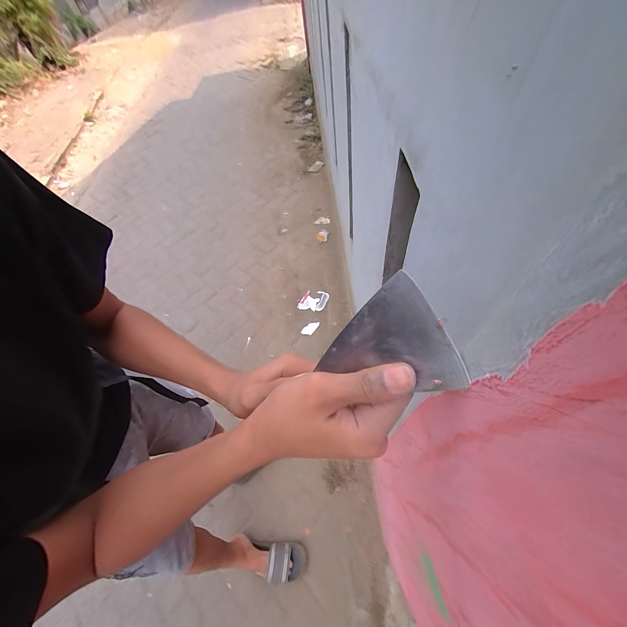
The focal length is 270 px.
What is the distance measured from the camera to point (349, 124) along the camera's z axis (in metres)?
0.689

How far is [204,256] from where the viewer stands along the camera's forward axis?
2073mm

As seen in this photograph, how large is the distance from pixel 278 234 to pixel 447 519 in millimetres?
2134

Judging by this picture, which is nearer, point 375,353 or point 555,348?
point 555,348

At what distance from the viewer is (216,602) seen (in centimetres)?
99.8

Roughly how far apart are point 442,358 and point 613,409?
8.3 centimetres

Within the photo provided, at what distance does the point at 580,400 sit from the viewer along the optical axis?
7.6cm

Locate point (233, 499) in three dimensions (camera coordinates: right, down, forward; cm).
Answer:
(-34.4, 79.5, 116.4)

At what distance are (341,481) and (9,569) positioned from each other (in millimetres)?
1159

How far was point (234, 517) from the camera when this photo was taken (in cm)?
112.3

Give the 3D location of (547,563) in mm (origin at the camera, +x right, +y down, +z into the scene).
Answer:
(85, 90, 98)

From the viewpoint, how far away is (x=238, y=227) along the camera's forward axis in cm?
225.7

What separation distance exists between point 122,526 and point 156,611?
119.0 centimetres

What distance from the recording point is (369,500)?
3.620 ft

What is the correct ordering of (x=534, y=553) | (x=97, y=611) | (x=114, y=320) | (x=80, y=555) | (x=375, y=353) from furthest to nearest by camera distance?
(x=97, y=611), (x=114, y=320), (x=80, y=555), (x=375, y=353), (x=534, y=553)

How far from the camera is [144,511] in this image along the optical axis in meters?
0.241

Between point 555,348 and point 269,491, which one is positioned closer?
point 555,348

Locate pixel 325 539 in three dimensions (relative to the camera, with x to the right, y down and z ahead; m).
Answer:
(0.046, 0.882, 1.064)

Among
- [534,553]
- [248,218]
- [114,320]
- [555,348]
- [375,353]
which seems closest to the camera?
[555,348]

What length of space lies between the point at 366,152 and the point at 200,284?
1.496 meters

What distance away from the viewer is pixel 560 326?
79 mm

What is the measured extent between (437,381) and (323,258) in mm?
1809
